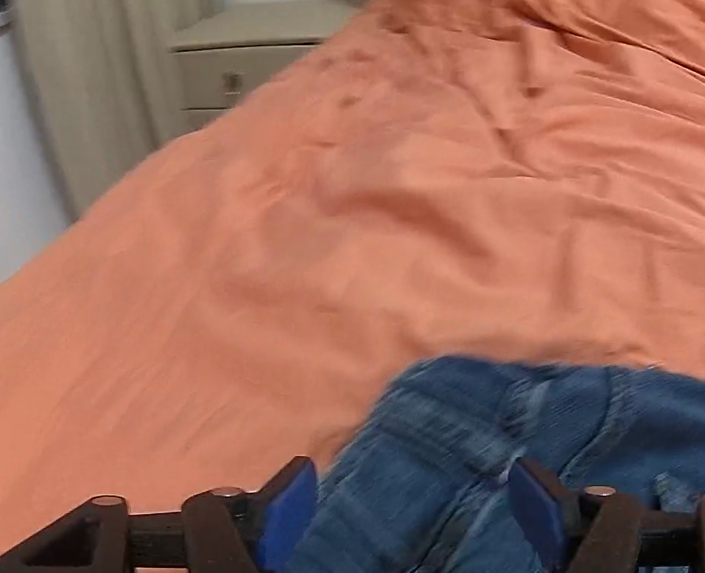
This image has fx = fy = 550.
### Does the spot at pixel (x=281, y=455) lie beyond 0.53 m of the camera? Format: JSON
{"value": false}

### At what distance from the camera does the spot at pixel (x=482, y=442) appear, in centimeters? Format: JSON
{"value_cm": 20.8}

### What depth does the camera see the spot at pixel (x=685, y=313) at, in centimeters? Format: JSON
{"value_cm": 27.5}

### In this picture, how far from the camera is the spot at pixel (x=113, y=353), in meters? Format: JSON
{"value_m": 0.287}

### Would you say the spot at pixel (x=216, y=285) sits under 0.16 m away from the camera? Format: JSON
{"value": false}

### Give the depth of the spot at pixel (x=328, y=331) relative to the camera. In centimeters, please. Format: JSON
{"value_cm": 28.3}

